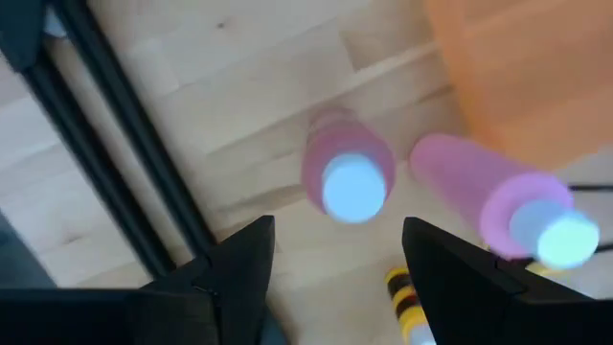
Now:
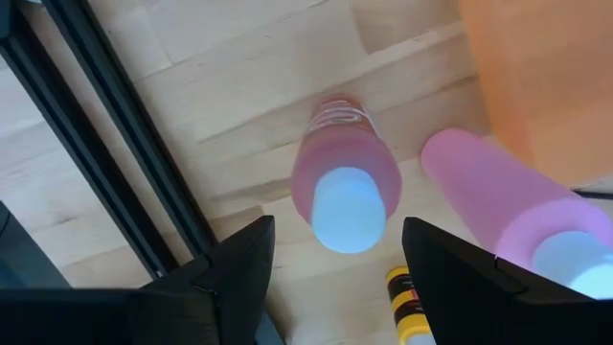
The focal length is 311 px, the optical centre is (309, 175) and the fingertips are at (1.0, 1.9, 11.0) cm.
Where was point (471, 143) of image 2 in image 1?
[453, 143]
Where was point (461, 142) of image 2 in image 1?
[444, 143]
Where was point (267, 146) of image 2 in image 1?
[270, 156]
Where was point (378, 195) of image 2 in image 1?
[377, 173]
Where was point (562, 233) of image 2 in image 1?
[530, 202]
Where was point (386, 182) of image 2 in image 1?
[383, 164]
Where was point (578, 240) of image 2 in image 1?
[543, 206]
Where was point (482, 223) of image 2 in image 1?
[465, 202]
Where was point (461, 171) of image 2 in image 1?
[445, 165]
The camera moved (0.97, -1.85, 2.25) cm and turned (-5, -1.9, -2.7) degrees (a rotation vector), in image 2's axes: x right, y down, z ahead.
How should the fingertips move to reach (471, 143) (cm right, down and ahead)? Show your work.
Same point in image 1: (453, 143)
Lens distortion: small
With the camera's turn undone = (453, 143) rotated by (5, 1.9, 2.7) degrees = (470, 122)
Disparity in y = 122 - 143 = -21 px
Pixels from centre = 122 - 175 = -53 px
Depth = (focal length * move down - pixels from centre * move ahead) / disparity = (311 * (-1.85) - (-53) * 2.25) / (-21) = (-575.35 - (-119.25)) / (-21) = -456.1 / (-21) = 21.7 cm
Right of the camera = (x - centre x) * depth / focal length = (471 - 309) * 21.7 / 311 = 11.3 cm
Down from the camera = (y - centre y) * depth / focal length = (143 - 175) * 21.7 / 311 = -2.2 cm
Offset = (right, down, depth) - fingertips = (11.3, -2.2, 21.7) - (1.0, 1.9, 11.0) = (10.3, -4.1, 10.7) cm
Between the fingers? no
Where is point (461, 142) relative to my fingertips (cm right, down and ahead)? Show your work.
Same point in image 1: (444, 143)
Lens distortion: small
With the camera's turn undone = (444, 143) rotated by (5, 1.9, 2.7) degrees = (460, 121)
Disparity in y = 121 - 142 = -21 px
Pixels from centre = 121 - 175 = -54 px
Depth = (focal length * move down - pixels from centre * move ahead) / disparity = (311 * (-1.85) - (-54) * 2.25) / (-21) = (-575.35 - (-121.5)) / (-21) = -453.85 / (-21) = 21.6 cm
Right of the camera = (x - centre x) * depth / focal length = (461 - 309) * 21.6 / 311 = 10.6 cm
Down from the camera = (y - centre y) * depth / focal length = (142 - 175) * 21.6 / 311 = -2.3 cm
Offset = (right, down, depth) - fingertips = (10.6, -2.3, 21.6) - (1.0, 1.9, 11.0) = (9.6, -4.2, 10.6) cm
Between the fingers? no
